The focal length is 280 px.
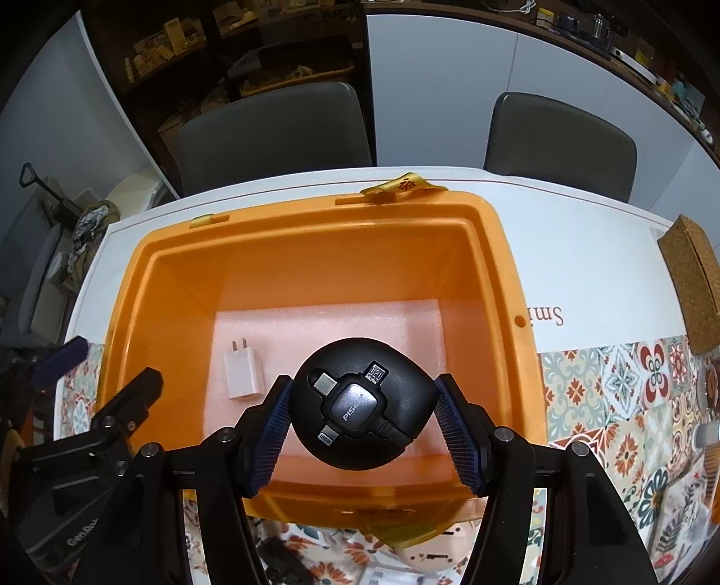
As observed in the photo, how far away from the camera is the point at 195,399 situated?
24.1 cm

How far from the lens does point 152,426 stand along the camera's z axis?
0.556ft

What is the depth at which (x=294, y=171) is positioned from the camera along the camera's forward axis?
0.456m

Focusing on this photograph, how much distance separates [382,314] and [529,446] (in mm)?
225

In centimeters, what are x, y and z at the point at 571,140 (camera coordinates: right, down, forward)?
(36.5, -29.9, 31.5)

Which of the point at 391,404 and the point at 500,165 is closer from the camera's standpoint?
the point at 391,404

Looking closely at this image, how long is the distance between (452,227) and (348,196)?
0.075m

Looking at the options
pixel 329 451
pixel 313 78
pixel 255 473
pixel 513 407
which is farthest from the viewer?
pixel 313 78

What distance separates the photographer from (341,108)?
374 mm

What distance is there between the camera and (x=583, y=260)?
30.6cm

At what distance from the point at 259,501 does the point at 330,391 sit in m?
0.077

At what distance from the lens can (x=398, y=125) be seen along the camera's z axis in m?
0.667

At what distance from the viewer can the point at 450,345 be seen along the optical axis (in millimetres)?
245

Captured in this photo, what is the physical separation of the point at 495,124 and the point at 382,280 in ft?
1.089

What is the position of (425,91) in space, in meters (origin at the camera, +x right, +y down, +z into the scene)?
(0.165, -0.590, 0.565)

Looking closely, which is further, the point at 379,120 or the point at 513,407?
the point at 379,120

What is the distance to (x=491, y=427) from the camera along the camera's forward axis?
7.6 cm
